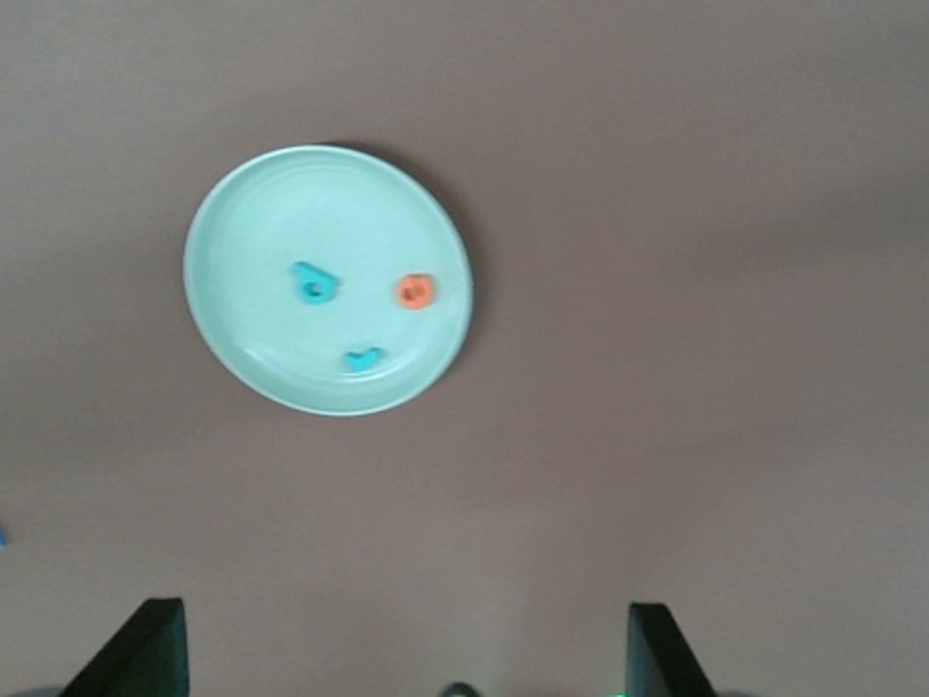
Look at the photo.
[request] need to line up on the green plate located at column 266, row 231, how much each way
Answer in a sentence.
[reply] To point right at the green plate located at column 266, row 231, I need to shift 12.4 cm left and 9.3 cm up.
[request] Depth of the green plate located at column 266, row 231 from the viewer? Answer in a sentence.
[reply] In this image, the depth of the green plate located at column 266, row 231 is roughly 53.7 cm.
